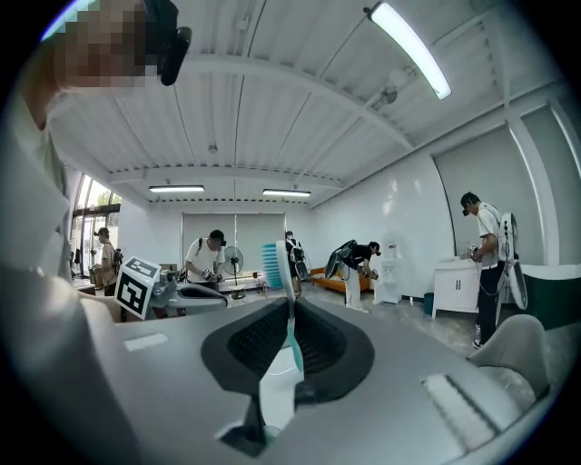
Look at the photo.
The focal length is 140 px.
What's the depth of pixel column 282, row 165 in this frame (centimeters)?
Looks like 248.0 centimeters.
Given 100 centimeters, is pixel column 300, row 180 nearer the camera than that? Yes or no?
no
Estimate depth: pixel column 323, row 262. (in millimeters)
Somewhere near 4410 millimeters.
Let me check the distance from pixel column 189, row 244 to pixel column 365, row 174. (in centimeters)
My estimate is 503.5 centimeters.
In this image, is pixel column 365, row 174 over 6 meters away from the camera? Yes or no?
no
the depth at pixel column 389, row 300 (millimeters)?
Close to 2089 millimeters.
